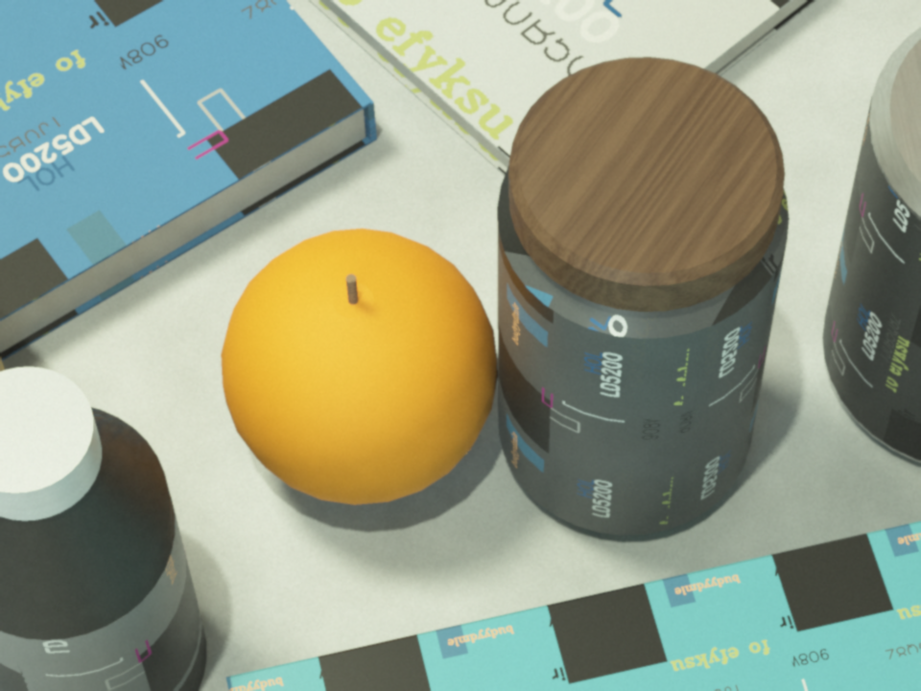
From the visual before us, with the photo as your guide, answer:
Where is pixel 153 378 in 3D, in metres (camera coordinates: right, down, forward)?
(-0.082, 0.009, 0.681)

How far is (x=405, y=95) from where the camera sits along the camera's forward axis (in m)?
0.73

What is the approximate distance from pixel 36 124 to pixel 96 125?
0.02m

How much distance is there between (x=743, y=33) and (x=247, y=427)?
7.66 inches

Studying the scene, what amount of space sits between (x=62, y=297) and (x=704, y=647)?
0.21m

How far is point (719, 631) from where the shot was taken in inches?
22.83

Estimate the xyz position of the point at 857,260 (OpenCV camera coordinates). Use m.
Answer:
(0.097, -0.021, 0.621)

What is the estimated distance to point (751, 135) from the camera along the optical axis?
56.5cm

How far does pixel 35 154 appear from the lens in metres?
0.69

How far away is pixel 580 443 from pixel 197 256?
0.467 ft

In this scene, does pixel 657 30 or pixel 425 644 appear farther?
pixel 657 30

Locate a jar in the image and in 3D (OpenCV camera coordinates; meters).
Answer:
(636, 292), at (0.038, -0.012, 0.551)

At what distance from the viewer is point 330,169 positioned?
71.4cm

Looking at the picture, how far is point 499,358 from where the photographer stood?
2.059ft

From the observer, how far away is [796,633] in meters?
0.58

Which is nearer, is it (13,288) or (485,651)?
(485,651)

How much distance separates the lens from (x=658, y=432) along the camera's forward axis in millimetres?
601

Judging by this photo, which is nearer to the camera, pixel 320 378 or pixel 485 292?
pixel 320 378
